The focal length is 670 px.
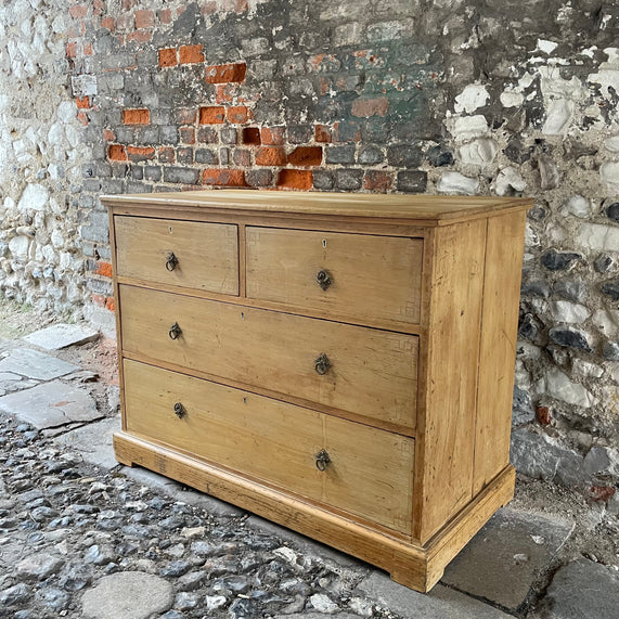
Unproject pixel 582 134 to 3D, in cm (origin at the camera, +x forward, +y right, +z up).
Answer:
(208, 85, 54)

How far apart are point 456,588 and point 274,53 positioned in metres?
2.14

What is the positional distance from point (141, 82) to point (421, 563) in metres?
2.68

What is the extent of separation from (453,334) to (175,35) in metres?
2.17

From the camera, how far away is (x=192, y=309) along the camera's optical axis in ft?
7.51

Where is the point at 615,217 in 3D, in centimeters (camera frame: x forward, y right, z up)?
(207, 94, 28)

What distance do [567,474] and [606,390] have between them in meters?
0.34

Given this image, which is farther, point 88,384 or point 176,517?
point 88,384

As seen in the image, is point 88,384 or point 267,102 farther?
point 88,384

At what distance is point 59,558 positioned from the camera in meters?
2.02

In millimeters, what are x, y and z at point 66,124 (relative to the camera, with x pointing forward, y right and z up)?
(3906, -1417, 1081)

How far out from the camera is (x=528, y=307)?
229cm

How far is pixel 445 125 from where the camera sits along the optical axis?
2359 millimetres

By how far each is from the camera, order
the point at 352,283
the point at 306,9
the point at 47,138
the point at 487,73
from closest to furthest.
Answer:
the point at 352,283 < the point at 487,73 < the point at 306,9 < the point at 47,138

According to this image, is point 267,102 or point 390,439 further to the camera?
point 267,102

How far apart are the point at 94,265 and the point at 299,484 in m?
2.40

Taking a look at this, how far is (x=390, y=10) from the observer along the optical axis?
2.42m

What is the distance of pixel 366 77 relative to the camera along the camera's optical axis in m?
2.53

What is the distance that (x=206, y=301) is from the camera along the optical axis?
2.24m

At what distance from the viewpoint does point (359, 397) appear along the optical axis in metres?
1.91

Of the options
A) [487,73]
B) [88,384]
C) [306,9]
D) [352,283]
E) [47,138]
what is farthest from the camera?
[47,138]

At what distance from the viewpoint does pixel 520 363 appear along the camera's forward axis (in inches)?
92.3

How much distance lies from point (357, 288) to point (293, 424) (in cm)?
51
